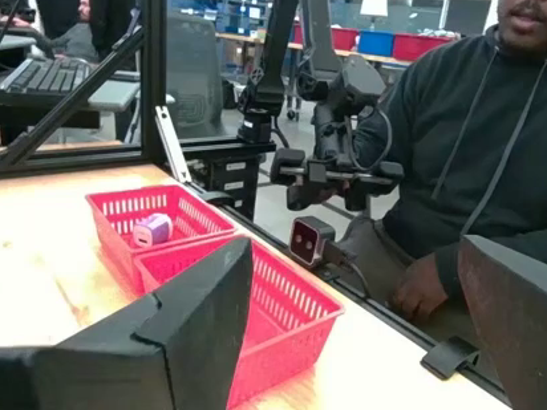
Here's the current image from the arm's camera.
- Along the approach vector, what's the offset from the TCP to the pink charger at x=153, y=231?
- Counting only the direction the gripper points, the pink charger at x=153, y=231 is ahead of the jaw tips by 32.8 centimetres.
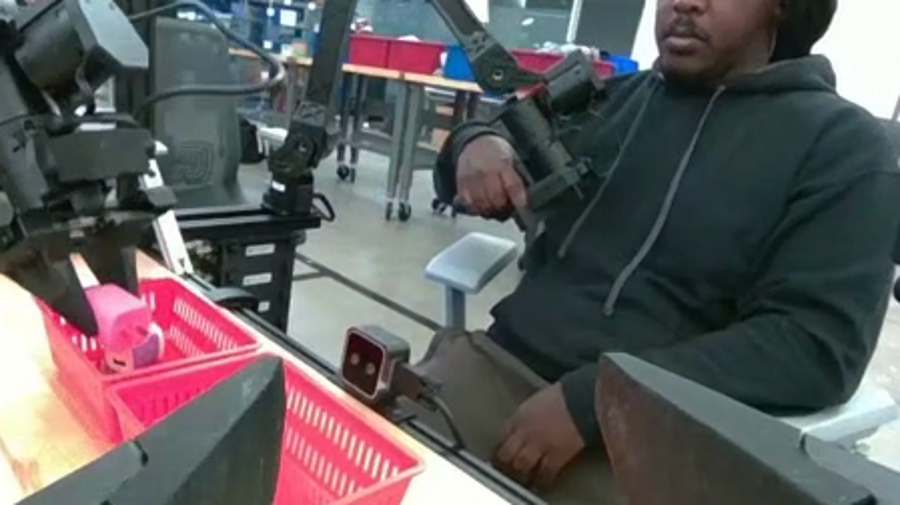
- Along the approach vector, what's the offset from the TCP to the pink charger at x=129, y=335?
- Counting only the direction the gripper points, the pink charger at x=129, y=335 is ahead of the jaw tips by 31.4 centimetres.
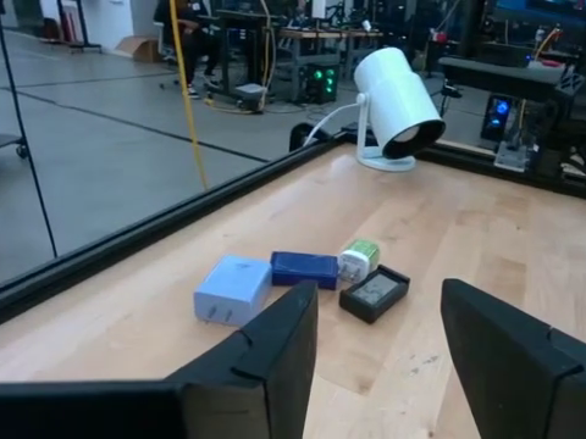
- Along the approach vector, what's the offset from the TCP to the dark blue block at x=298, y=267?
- Counting only the direction the gripper points, the dark blue block at x=298, y=267 is ahead of the jaw tips by 22.8 centimetres.
